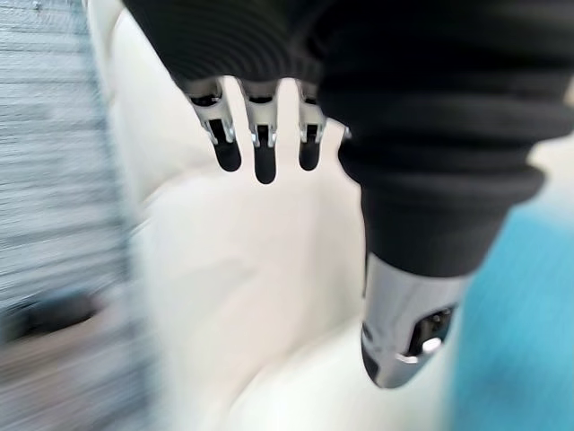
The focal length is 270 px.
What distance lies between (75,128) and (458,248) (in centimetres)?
67.2

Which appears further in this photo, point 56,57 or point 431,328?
point 56,57

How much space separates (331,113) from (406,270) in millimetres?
41

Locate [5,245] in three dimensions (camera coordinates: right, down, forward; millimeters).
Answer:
(-467, 37, 435)

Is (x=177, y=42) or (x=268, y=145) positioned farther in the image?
(x=268, y=145)

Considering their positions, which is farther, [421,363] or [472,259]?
[421,363]

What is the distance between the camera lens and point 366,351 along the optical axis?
0.302ft

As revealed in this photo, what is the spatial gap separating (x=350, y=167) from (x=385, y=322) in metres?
0.045

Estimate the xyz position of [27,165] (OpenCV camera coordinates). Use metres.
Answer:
(-0.466, -0.099, 0.472)

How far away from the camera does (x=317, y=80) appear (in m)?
0.069

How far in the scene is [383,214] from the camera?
0.205ft

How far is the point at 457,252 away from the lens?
61mm

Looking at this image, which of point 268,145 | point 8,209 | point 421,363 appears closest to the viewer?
point 421,363

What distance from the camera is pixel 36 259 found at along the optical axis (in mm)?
451

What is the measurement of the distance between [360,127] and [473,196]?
26 mm

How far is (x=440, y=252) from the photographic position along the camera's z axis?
6.1cm

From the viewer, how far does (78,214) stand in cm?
49.3

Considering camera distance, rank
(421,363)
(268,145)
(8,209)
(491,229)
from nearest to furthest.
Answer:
(491,229) → (421,363) → (268,145) → (8,209)

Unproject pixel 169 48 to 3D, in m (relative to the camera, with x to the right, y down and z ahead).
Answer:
(-0.032, -0.044, 0.069)

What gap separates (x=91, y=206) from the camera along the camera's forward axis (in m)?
0.505

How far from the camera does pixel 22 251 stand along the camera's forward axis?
44.5cm

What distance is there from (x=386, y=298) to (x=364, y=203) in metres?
0.027

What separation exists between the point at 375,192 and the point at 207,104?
0.317 feet
